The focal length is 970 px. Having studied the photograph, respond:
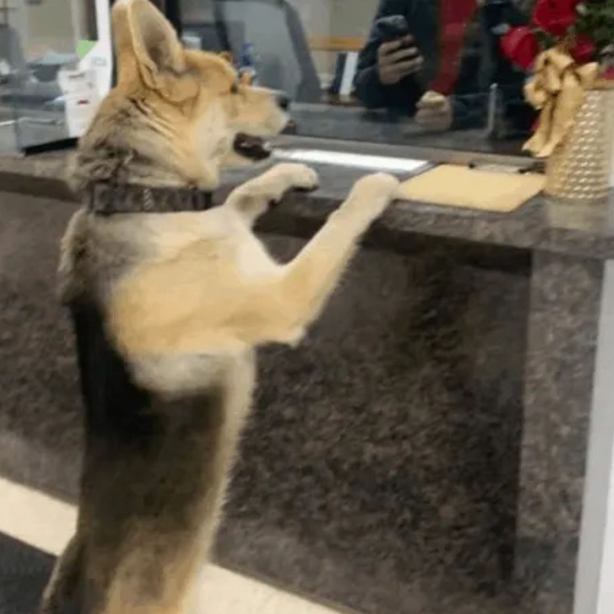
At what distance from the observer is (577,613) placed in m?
1.71

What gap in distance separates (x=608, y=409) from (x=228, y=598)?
3.40ft

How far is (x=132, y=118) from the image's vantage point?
5.17 feet

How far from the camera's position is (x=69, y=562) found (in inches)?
63.5

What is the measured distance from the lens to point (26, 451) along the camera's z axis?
2.66 metres

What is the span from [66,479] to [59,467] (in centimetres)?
4

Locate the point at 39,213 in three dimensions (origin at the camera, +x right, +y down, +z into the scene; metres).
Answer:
(-0.66, -0.23, 2.38)

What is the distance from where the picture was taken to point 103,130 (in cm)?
159

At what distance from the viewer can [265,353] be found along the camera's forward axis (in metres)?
2.09

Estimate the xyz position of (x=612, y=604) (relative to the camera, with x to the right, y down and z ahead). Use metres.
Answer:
(0.60, 0.58, 1.90)

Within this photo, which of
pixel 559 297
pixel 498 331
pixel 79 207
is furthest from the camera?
pixel 79 207

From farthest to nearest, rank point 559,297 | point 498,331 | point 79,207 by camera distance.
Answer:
1. point 79,207
2. point 498,331
3. point 559,297

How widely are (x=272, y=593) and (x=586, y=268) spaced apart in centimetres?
117

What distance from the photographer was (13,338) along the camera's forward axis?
257 cm

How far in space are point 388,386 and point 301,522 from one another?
42 centimetres

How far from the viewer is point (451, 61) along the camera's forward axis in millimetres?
2001

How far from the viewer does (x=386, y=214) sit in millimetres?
1610

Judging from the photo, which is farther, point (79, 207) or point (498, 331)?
point (79, 207)

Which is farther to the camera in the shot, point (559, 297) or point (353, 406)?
point (353, 406)

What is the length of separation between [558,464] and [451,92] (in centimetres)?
83

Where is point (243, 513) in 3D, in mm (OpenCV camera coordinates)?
(-146, 477, 2248)

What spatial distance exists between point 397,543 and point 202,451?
604 mm
